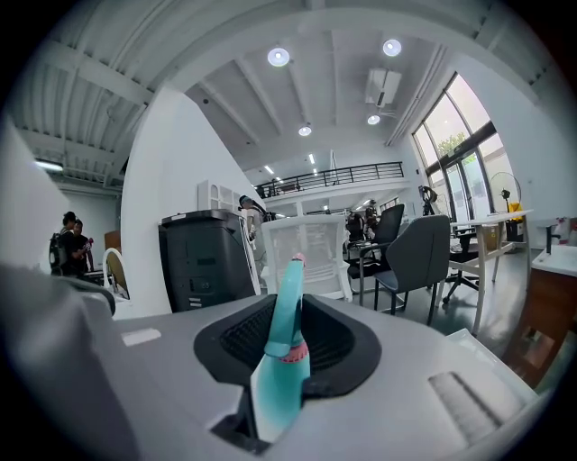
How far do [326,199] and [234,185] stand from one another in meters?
3.447

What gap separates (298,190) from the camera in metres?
5.601

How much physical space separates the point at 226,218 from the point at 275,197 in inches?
193.95

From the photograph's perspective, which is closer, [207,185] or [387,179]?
[207,185]

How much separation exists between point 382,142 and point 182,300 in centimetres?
683.5

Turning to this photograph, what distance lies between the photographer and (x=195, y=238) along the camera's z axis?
0.754 meters

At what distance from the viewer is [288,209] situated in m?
6.016

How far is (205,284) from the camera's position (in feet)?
2.398

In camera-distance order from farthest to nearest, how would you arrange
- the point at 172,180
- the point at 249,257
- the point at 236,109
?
the point at 236,109, the point at 172,180, the point at 249,257

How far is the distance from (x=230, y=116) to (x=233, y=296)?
5.815 metres

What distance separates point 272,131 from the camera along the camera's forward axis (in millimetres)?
4947

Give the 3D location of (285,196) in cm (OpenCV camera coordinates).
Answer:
(-18.9, -132.2, 552.6)

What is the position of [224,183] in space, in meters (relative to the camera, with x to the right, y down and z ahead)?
(-1.415, -0.992, 2.719)

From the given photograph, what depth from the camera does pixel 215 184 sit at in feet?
7.092

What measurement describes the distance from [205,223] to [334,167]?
5.507 meters

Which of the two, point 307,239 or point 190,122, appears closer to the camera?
point 307,239

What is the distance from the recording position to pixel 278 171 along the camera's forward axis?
609.2 cm

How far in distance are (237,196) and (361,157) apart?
4.758m

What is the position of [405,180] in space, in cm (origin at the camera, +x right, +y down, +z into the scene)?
(410.5, -171.7, 383.9)

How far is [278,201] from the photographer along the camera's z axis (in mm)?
5607

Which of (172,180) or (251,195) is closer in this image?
(172,180)

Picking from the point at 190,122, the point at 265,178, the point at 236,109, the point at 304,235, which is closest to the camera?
the point at 304,235

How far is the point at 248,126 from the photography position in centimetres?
461.1
